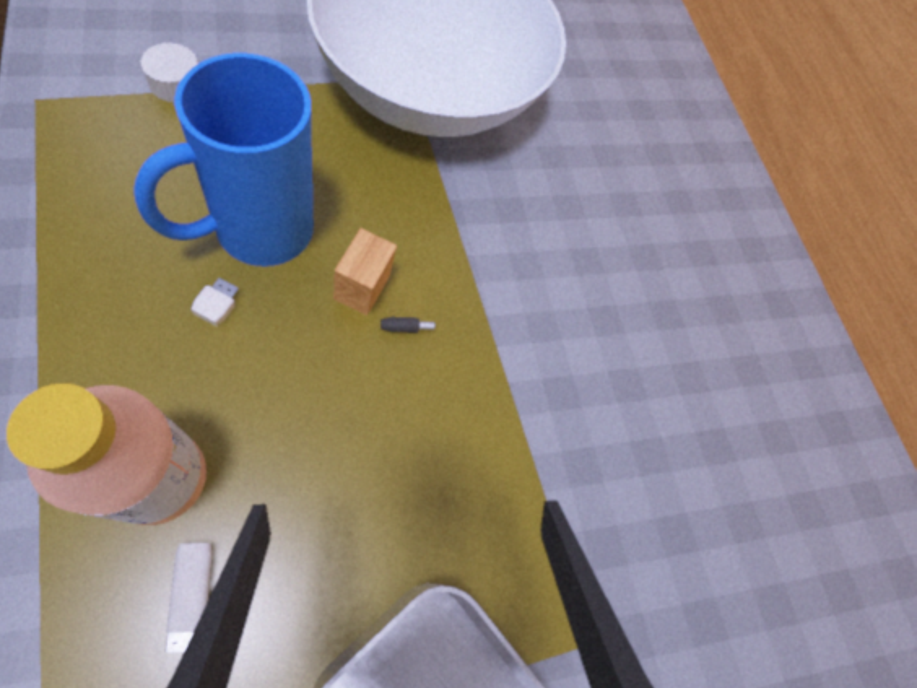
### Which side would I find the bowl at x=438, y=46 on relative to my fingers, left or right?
Aligning the TCP with the bowl requires a shift to the right.

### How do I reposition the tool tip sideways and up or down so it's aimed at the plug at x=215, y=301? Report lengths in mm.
The in-plane displacement between the gripper axis and the plug at x=215, y=301 amounts to 116 mm left and 8 mm up.

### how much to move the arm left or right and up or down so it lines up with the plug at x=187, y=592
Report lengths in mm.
Depth aside, aligning with the plug at x=187, y=592 needs a move of 108 mm left and 106 mm down.

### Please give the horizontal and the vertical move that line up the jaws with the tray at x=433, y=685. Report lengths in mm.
To point right at the tray, I need to shift 16 mm right and 155 mm down.

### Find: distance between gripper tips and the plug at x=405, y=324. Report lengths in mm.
Right now, the plug at x=405, y=324 is 187 mm from the gripper tips.

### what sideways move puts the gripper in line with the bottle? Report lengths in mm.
Measured left/right from the fingertips, the bottle sits 110 mm left.

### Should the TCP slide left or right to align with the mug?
Relative to my fingers, the mug is on my left.

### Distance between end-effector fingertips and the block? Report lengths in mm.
Measured from the fingertips, the block is 184 mm away.

